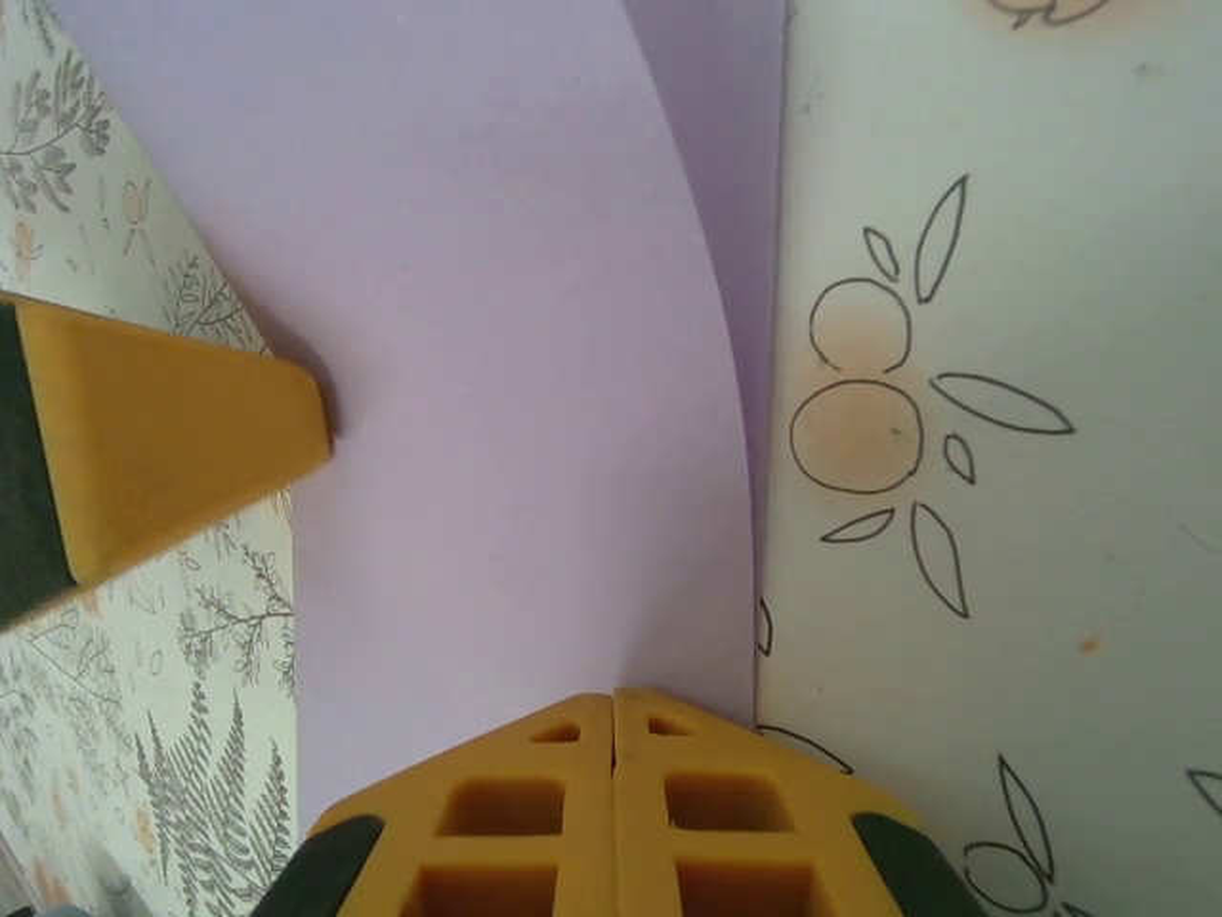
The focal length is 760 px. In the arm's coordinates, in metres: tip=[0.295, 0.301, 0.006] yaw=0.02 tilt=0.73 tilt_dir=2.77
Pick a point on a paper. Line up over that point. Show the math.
Paper: at (443, 195)
Spot straight below the gripper: (624, 726)
Gap right in the picture ~ -0.030 m
Gap up in the picture ~ 0.067 m
Picture right, in the arm's axes = (cos(yaw), sin(yaw)) = (cos(0.02), sin(0.02)) = (1.000, 0.020)
Picture up, in the arm's axes = (-sin(yaw), cos(yaw)) = (-0.020, 1.000)
Move = gap right * picture right + gap up * picture up = -0.030 * (1.000, 0.020) + 0.067 * (-0.020, 1.000) = (-0.031, 0.066) m
New position = tip + move = (0.295, 0.301) + (-0.031, 0.066) = (0.264, 0.367) m
Distance to move = sqrt((-0.031)**2 + 0.066**2) = 0.073 m
Lined up before moving (within 0.02 m)? 0.073 >= 0.02, so no
